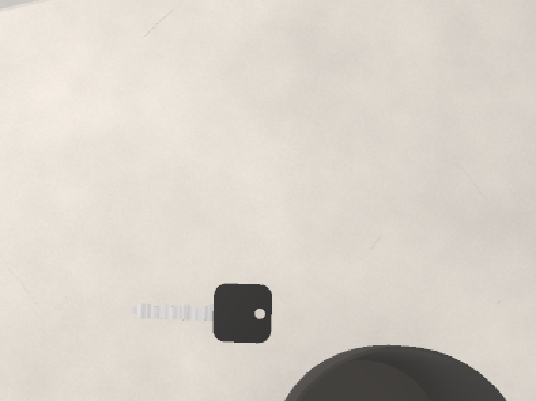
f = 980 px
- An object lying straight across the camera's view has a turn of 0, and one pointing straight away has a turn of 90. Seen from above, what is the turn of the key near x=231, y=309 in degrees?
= 2
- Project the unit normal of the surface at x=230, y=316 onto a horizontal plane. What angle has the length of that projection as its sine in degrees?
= 0
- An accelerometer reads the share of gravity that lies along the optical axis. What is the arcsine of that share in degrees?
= 83
